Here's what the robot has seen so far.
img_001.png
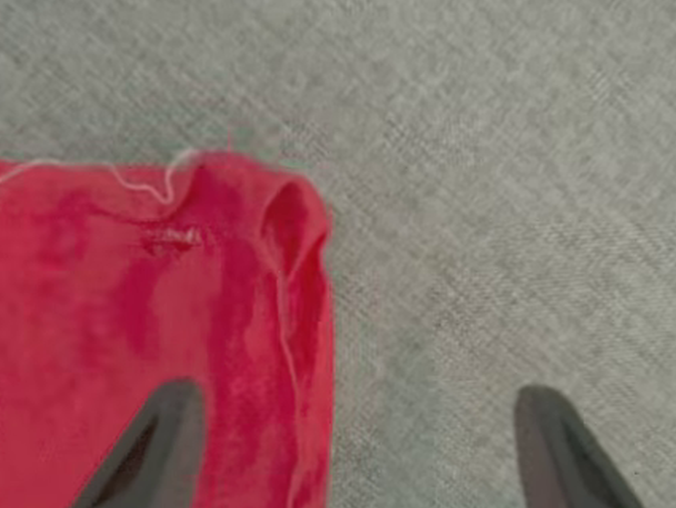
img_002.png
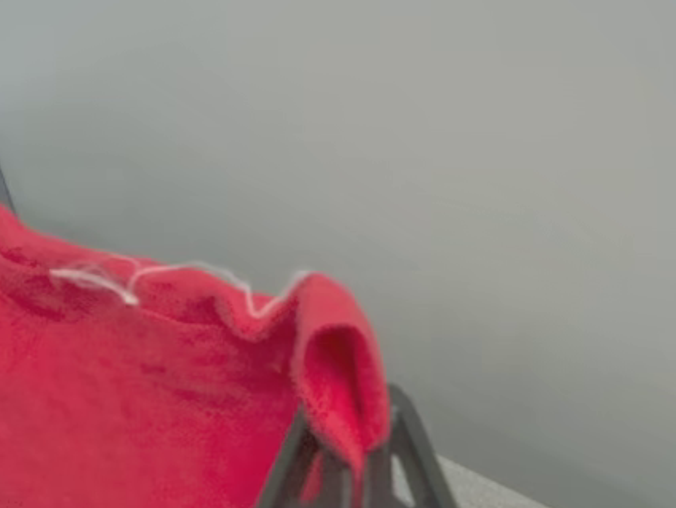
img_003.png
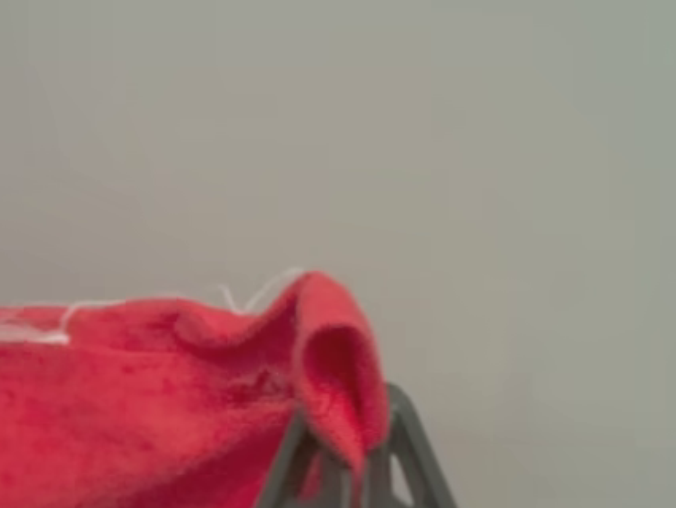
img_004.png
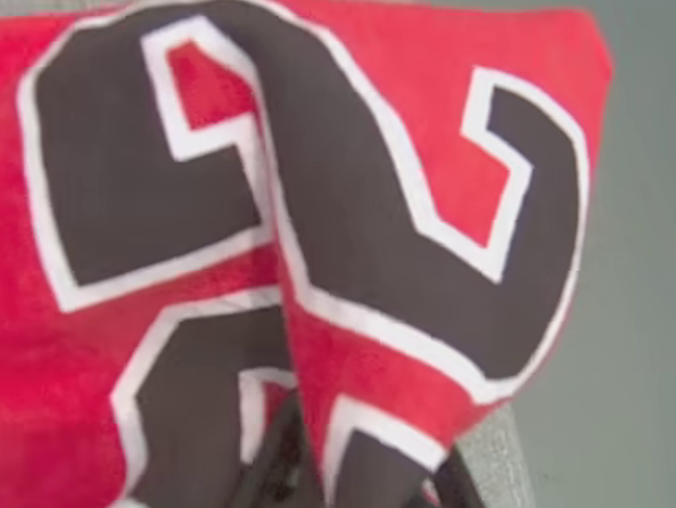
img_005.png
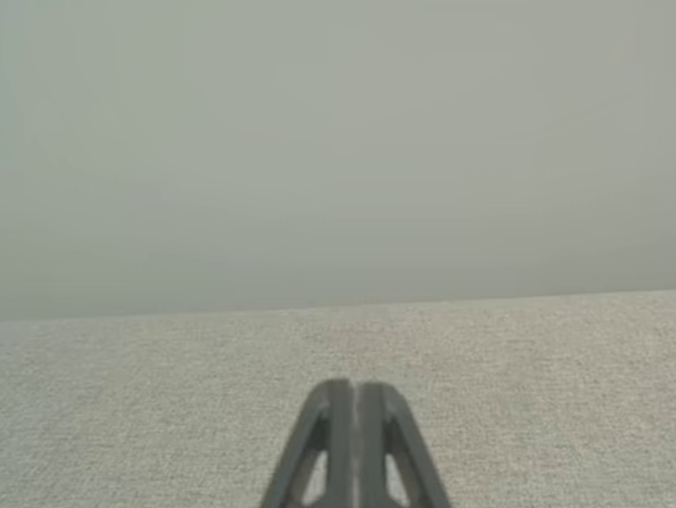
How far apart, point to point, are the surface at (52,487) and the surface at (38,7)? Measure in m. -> Approximately 0.451 m.
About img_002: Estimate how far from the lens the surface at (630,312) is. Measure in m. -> Approximately 0.493 m.
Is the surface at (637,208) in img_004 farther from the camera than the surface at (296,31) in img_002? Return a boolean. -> True
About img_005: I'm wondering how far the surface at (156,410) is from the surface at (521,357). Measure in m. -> Approximately 0.192 m.
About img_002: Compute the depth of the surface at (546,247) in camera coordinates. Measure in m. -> Approximately 0.509 m.
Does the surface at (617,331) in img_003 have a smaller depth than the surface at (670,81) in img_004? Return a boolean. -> True
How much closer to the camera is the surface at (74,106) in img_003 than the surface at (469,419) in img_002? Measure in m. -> 0.314 m.
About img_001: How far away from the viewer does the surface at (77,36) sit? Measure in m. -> Approximately 0.149 m.
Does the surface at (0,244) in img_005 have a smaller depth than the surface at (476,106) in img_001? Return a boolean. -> False
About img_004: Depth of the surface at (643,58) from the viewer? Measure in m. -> Approximately 0.923 m.
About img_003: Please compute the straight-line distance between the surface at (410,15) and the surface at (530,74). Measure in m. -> Approximately 0.048 m.
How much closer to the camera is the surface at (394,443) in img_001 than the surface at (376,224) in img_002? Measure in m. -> 0.435 m.
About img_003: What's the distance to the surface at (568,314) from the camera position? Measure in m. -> Approximately 0.318 m.
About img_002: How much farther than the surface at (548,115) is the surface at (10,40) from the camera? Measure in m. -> Approximately 0.304 m.
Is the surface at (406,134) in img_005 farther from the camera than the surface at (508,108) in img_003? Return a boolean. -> True
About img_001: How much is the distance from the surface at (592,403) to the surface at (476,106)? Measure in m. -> Approximately 0.066 m.
